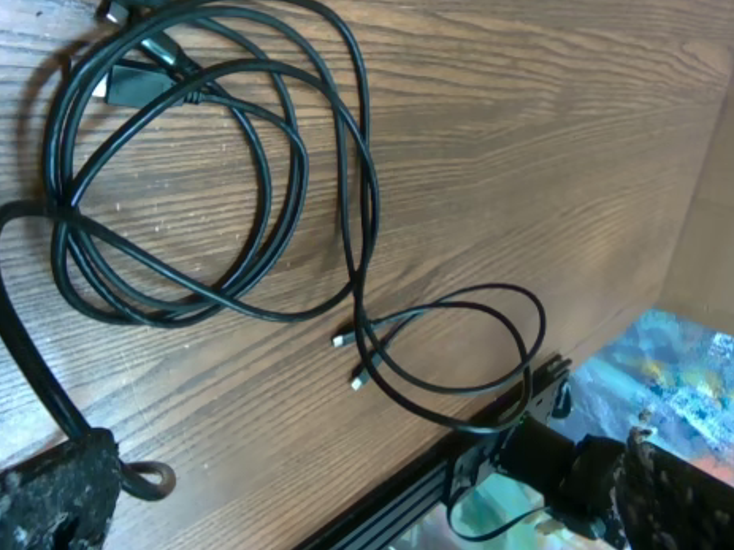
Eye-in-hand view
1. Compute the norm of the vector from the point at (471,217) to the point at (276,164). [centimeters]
19.0 centimetres
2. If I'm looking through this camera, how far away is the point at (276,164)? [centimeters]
26.0 centimetres
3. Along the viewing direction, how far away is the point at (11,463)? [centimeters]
21.9 centimetres
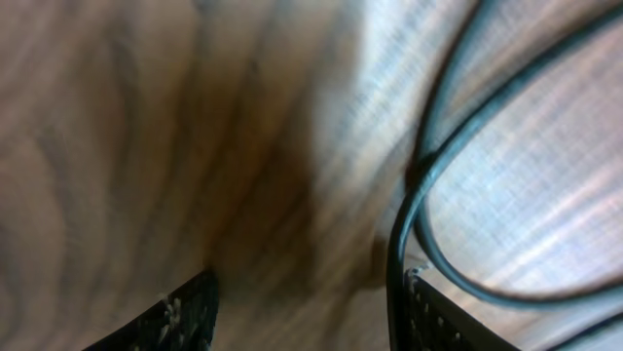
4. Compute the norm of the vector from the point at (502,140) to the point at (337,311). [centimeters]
7.3 centimetres
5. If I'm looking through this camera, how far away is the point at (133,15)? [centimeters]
6.8 centimetres
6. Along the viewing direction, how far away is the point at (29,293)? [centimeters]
9.2 centimetres
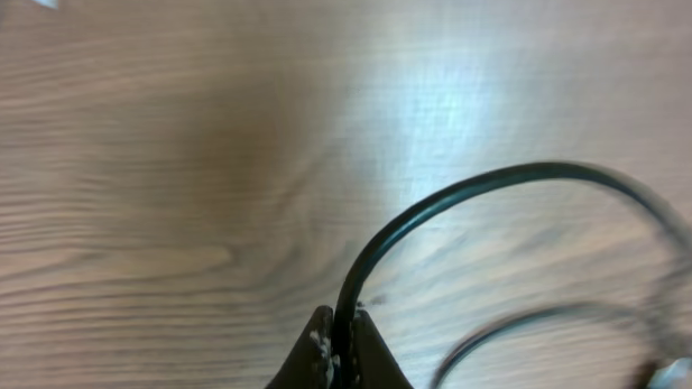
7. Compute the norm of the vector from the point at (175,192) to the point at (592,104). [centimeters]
22.6 centimetres
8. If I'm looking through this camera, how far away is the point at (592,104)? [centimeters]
18.8 centimetres
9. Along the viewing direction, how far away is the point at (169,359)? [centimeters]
21.4 centimetres
